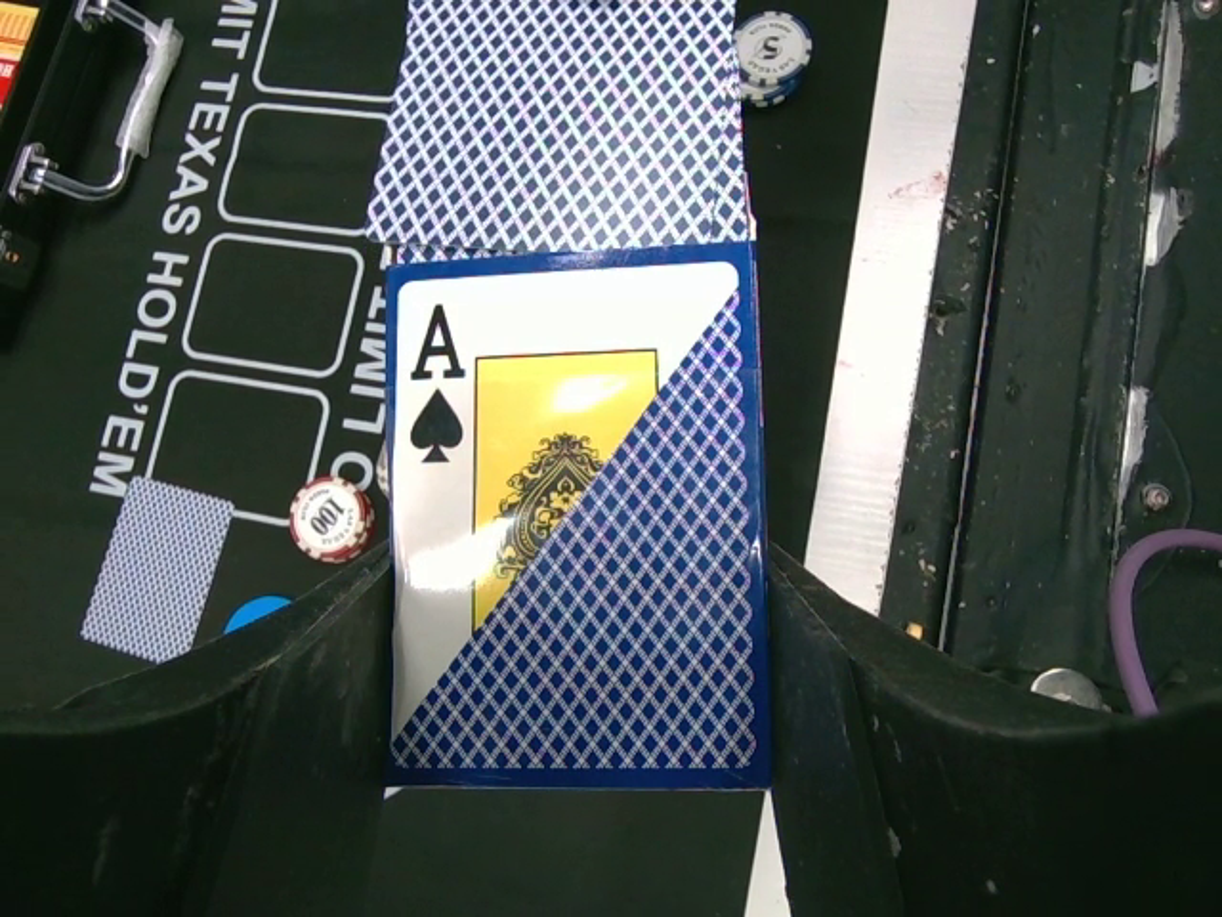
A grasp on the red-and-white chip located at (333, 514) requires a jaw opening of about 0.042 meters.
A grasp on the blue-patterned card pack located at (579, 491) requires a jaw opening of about 0.060 meters.
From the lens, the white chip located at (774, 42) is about 0.370 meters away.
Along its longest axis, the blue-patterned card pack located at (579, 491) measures 0.089 meters.
